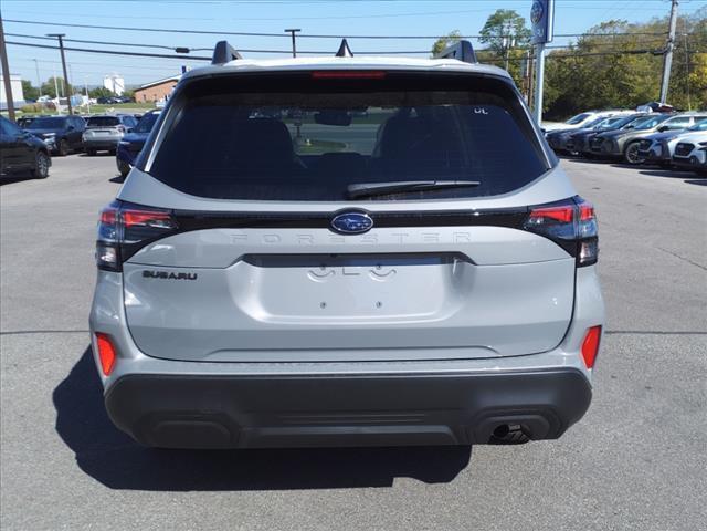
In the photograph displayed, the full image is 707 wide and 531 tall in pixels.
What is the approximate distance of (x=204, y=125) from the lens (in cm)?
274

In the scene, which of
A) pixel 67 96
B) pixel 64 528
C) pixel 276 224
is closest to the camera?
pixel 276 224

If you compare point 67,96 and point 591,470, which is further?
point 67,96

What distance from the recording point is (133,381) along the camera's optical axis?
2.60 m

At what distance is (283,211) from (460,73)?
96 centimetres

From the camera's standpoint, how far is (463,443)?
279 cm

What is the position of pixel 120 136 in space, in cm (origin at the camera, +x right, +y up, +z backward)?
(-968, 536, -2772)

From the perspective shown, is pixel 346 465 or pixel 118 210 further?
pixel 346 465

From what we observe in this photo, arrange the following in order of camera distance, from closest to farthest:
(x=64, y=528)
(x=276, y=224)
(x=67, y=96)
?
1. (x=276, y=224)
2. (x=64, y=528)
3. (x=67, y=96)

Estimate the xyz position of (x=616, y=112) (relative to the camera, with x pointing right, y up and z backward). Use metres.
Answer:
(13.80, 8.01, -34.88)

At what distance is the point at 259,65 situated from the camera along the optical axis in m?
2.74

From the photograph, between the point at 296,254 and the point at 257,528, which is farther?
the point at 257,528

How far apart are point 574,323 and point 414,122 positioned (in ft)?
3.44

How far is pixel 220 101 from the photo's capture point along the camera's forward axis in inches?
109

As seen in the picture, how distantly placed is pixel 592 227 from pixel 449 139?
69 centimetres

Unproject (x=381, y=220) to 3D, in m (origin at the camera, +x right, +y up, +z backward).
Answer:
(0.11, 0.17, -2.52)

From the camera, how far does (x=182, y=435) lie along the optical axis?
106 inches

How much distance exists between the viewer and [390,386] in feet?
8.43

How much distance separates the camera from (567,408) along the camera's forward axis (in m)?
2.71

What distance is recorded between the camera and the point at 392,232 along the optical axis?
253cm

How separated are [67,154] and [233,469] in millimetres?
29447

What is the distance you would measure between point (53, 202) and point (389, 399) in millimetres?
12884

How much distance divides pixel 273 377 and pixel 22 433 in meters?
2.14
